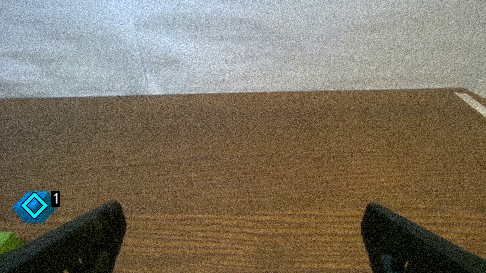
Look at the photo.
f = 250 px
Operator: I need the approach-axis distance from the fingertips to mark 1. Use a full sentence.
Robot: Counting only the direction the gripper points, mark 1 is ahead of the jaw tips by 5.7in.
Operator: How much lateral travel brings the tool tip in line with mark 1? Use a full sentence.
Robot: The lateral move that lines the hand up with mark 1 is 9.9in to the left.
